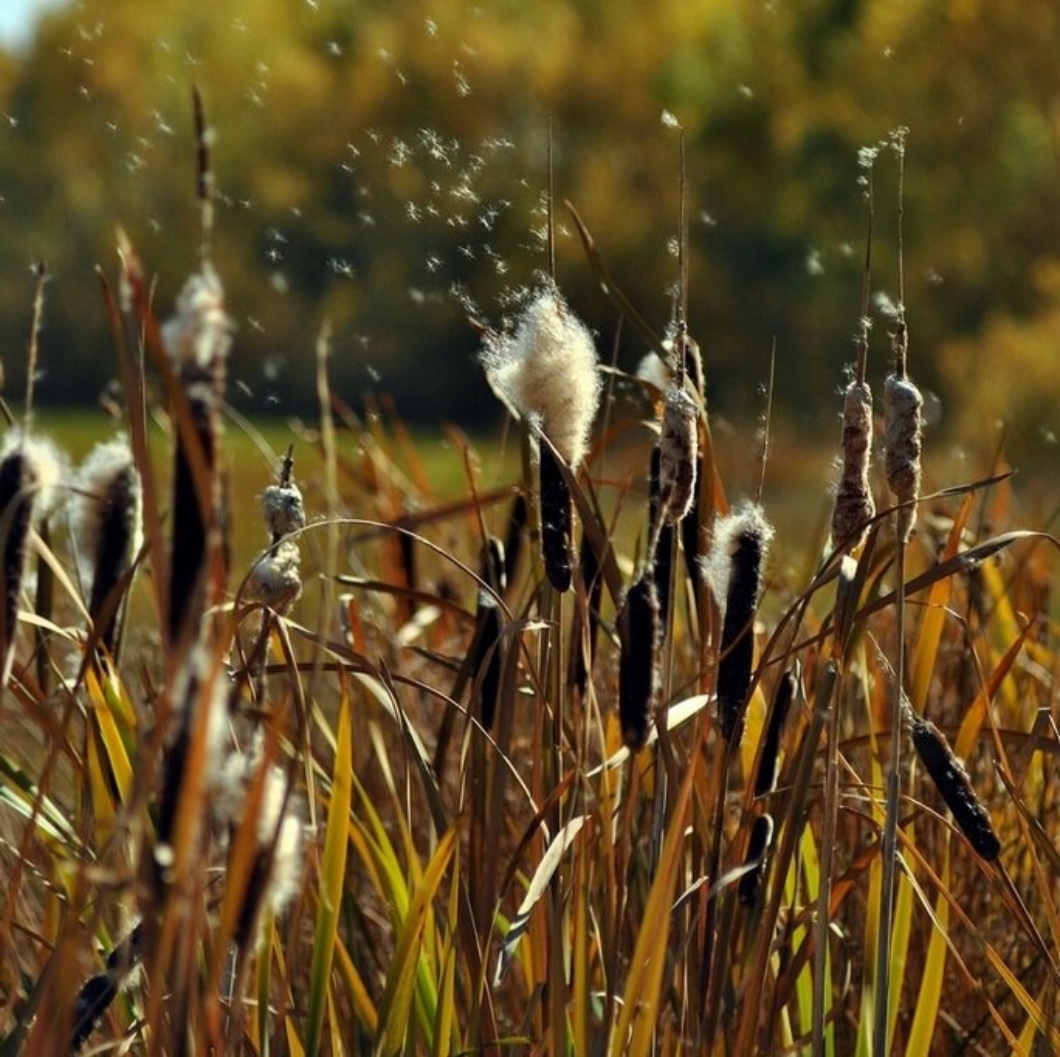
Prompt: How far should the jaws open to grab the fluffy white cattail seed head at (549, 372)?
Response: 0.08 meters

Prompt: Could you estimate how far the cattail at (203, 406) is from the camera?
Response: 1.34 meters

